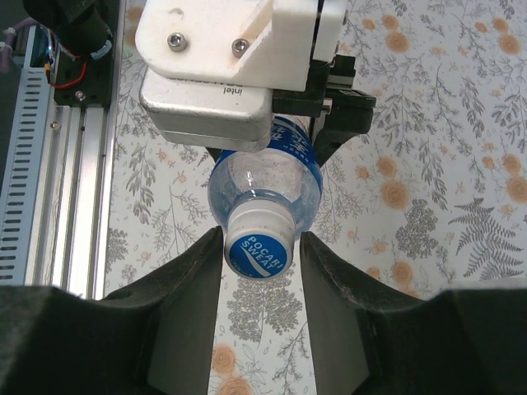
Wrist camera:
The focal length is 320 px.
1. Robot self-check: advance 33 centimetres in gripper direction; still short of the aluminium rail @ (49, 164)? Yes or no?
no
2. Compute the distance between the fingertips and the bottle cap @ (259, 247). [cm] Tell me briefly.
1.3 centimetres from the fingertips.
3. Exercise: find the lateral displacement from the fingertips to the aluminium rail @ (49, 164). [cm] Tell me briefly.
Should be 27.6 centimetres to the left.
